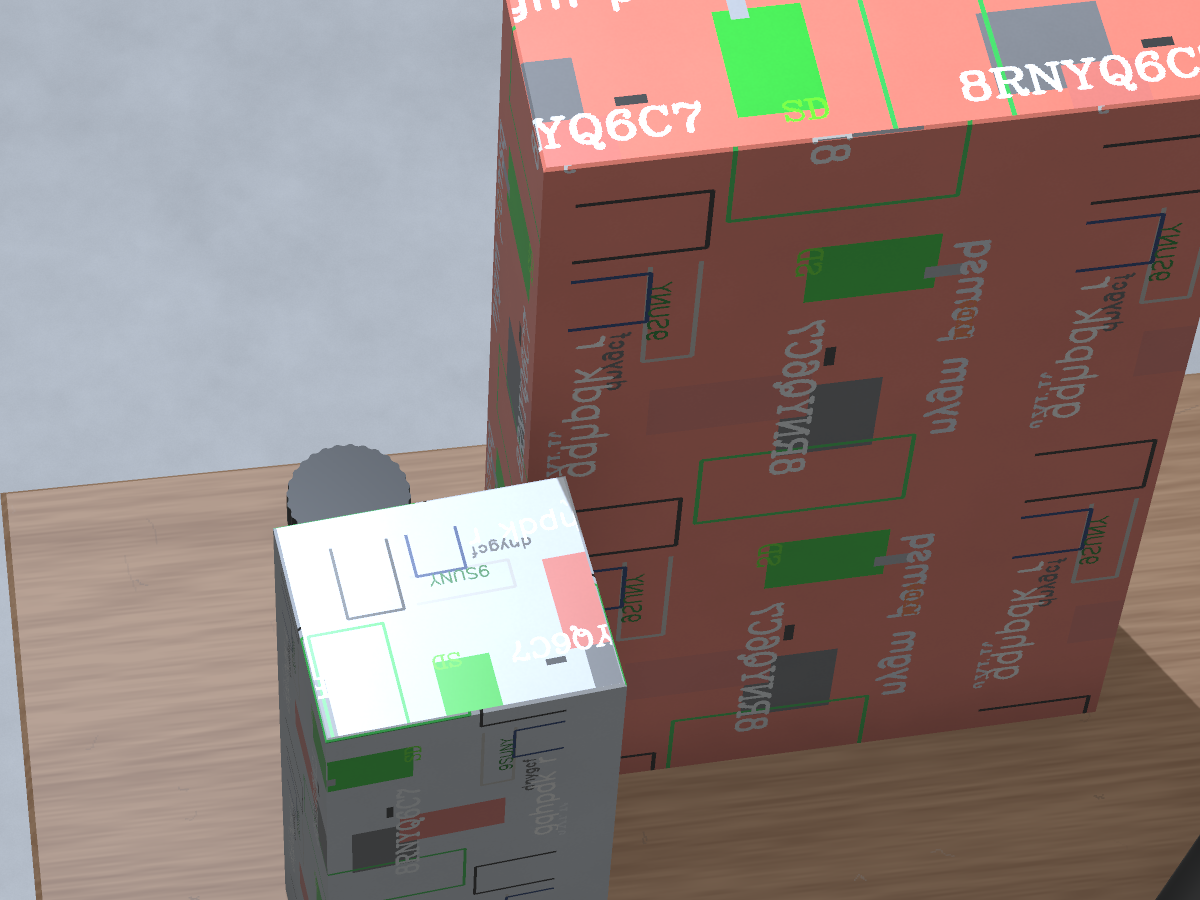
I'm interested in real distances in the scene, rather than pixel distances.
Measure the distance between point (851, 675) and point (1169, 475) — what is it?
159mm

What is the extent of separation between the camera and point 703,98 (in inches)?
41.97

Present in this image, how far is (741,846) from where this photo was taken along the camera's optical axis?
128.8cm

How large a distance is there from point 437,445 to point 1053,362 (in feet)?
4.172

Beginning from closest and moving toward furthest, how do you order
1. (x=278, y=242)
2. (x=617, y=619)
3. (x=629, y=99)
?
(x=629, y=99) < (x=617, y=619) < (x=278, y=242)

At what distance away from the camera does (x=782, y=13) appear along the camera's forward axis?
1.083 metres

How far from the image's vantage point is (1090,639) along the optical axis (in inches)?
50.54

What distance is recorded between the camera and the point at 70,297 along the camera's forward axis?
2.461 m

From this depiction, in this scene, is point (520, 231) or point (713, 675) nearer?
point (520, 231)

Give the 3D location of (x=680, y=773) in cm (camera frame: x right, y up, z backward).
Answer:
(2.5, -9.9, -130.2)

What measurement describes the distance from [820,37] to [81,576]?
366mm

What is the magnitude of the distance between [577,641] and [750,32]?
0.535 ft

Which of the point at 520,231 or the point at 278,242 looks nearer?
the point at 520,231

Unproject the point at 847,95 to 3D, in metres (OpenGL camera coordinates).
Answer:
(0.062, 0.089, -1.069)

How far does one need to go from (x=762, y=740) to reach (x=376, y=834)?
8.18 inches

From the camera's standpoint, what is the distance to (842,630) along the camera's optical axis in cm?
125.4

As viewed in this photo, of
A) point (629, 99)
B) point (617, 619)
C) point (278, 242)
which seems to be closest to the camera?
point (629, 99)

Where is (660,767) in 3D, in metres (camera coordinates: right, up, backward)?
(0.019, -0.097, -1.301)

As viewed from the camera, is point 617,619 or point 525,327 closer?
point 525,327

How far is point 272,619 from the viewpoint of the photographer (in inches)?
52.27

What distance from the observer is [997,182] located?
1088mm

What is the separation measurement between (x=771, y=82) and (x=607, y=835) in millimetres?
218

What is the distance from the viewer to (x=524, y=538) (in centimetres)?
111.5
